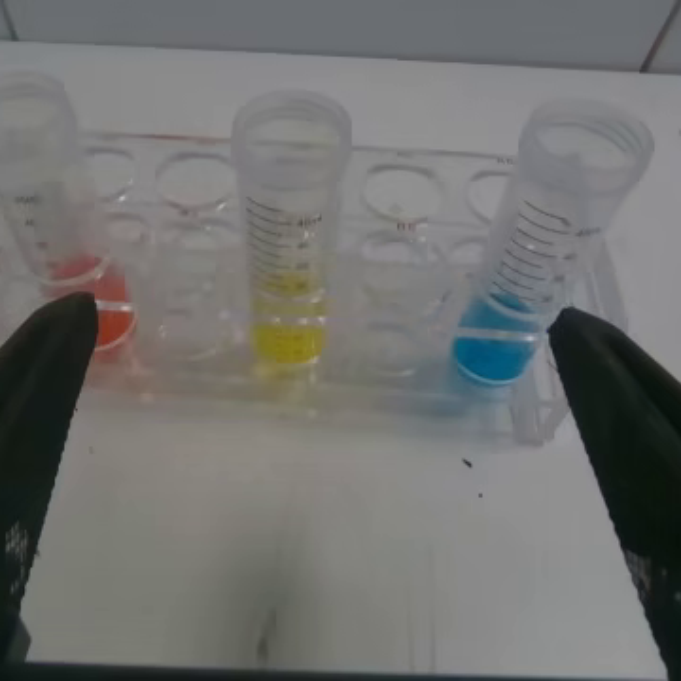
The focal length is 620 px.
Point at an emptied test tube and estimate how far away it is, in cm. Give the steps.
Position in the image: (585, 142)
Endpoints: (495, 214), (583, 267)
Size in the image = √((583 − 495)² + (267 − 214)²) = 103 px
Physical size ≈ 2.8 cm
Distance from the camera = focal length × physical size / size in the image = 620 × 2.8 / 103 = 16.9 cm
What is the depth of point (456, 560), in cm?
21.0
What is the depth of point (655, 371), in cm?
9.5
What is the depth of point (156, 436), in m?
0.236
